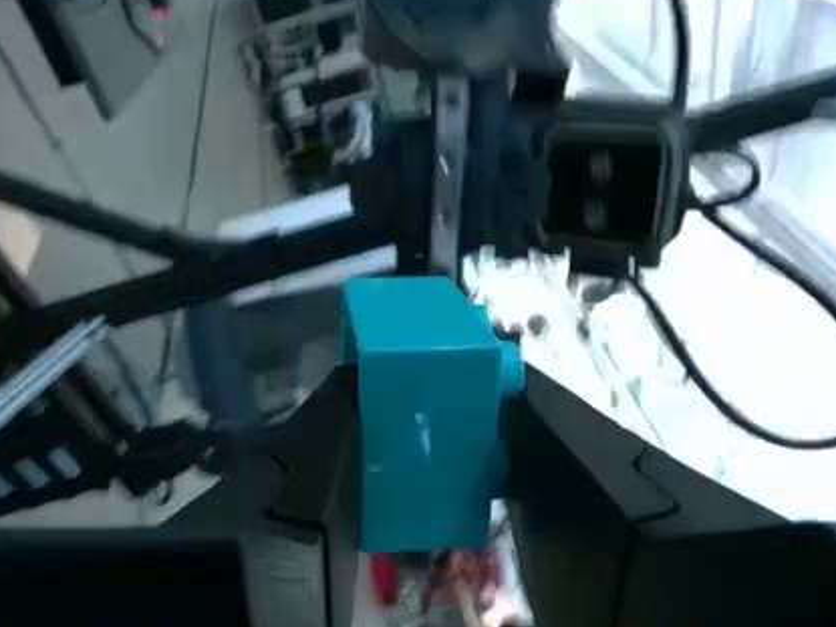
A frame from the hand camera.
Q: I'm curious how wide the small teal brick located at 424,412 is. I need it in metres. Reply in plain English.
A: The width of the small teal brick located at 424,412 is 0.020 m.
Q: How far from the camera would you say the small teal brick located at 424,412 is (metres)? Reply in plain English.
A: From where the picture was taken, the small teal brick located at 424,412 is about 0.088 m away.
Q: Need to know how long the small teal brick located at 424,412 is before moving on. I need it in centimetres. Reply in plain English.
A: The longest visible dimension of the small teal brick located at 424,412 is 4.4 cm.
